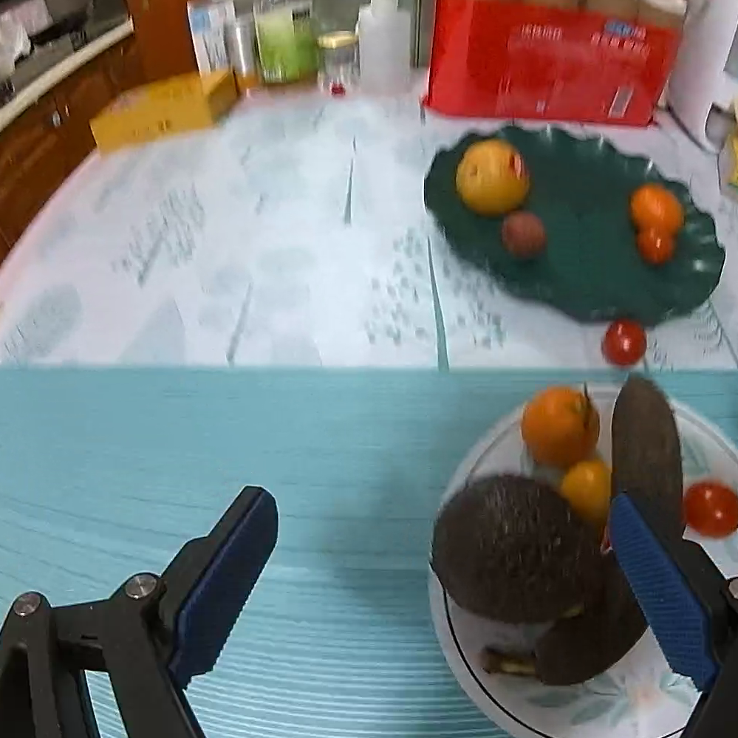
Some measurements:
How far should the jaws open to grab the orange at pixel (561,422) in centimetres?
3.8
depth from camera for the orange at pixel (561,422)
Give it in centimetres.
20.6
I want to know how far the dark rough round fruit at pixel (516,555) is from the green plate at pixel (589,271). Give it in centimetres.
22.0
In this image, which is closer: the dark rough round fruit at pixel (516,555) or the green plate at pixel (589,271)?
dark rough round fruit
